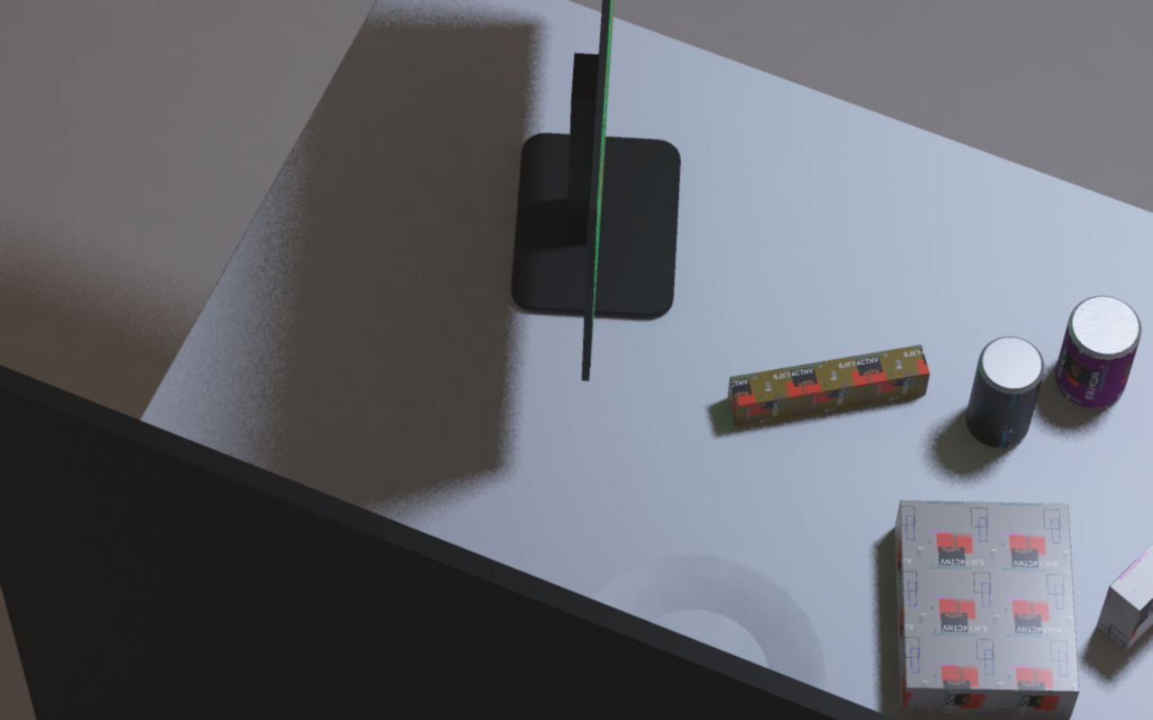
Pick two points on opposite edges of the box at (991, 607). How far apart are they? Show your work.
Actual size ≈ 17.3 cm
Endpoints: (897, 611), (1073, 605)
Size in pixels = √((1073 − 897)² + (611 − 605)²) = 176 px
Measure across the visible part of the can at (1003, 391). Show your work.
Actual size ≈ 6.4 cm
Endpoints: (973, 384), (1036, 400)
Size in pixels = √((1036 − 973)² + (400 − 384)²) = 65 px
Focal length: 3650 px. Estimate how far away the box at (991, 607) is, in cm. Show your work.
Depth = focal length × actual size ÷ size in pixels = 3650 × 17.3 ÷ 176 = 358.8 cm
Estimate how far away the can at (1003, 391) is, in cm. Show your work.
Depth = focal length × actual size ÷ size in pixels = 3650 × 6.4 ÷ 65 = 359.4 cm
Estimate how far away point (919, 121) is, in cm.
492.0
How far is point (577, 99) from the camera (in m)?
3.60
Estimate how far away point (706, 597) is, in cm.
362.9
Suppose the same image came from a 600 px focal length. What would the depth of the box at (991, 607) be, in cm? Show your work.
Depth = focal length × actual size ÷ size in pixels = 600 × 17.3 ÷ 176 = 59.0 cm
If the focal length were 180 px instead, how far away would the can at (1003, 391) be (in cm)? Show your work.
Depth = focal length × actual size ÷ size in pixels = 180 × 6.4 ÷ 65 = 17.7 cm
